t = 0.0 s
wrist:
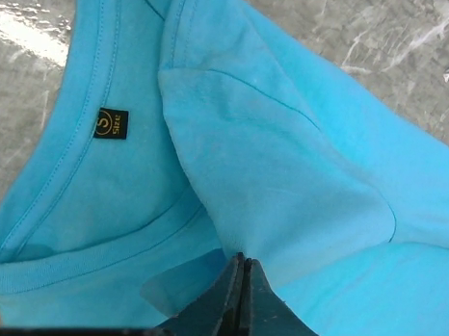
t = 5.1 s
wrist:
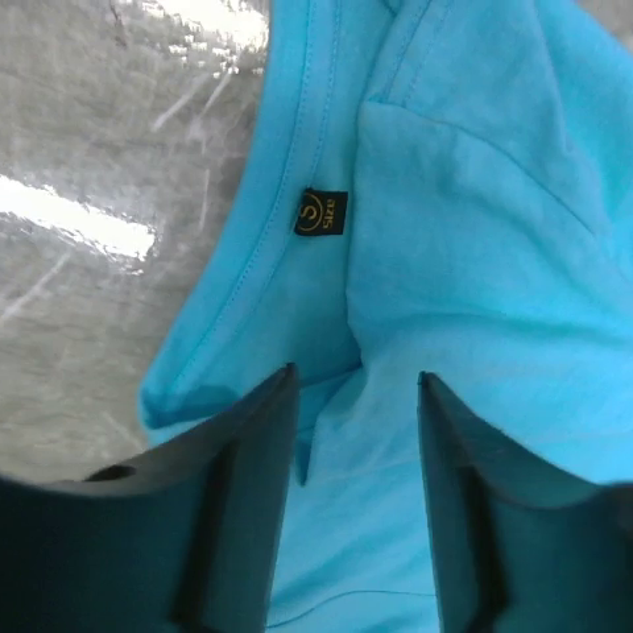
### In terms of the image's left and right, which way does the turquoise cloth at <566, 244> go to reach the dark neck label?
left

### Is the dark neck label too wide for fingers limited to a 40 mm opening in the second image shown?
no

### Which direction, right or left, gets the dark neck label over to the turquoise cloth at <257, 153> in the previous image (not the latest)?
right

